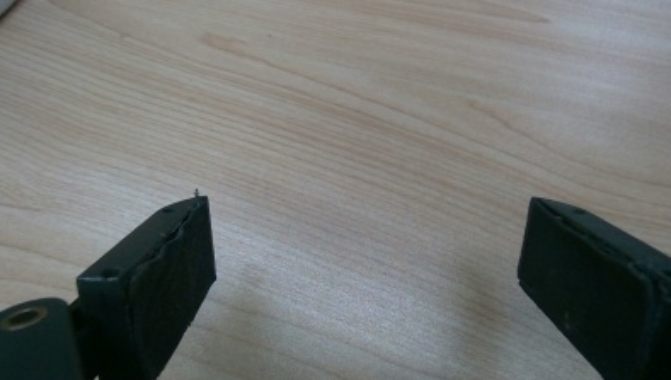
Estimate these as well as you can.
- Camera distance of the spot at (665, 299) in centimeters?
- 5.7 cm
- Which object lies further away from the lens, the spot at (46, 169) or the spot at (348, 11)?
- the spot at (348, 11)
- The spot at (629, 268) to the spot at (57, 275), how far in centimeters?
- 14.9 cm
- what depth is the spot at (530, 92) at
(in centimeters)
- 14.7 cm
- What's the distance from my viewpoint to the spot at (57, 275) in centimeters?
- 11.7 cm
